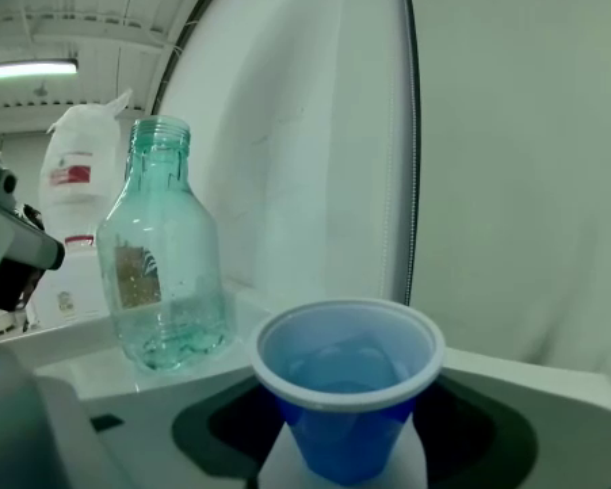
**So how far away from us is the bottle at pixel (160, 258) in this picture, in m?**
0.166 m

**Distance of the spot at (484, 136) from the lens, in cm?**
17.9 cm

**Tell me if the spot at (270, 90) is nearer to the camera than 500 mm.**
yep

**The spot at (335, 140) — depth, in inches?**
6.7 in

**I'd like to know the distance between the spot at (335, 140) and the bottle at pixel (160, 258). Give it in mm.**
183 mm

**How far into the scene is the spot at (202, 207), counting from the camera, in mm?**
203 mm

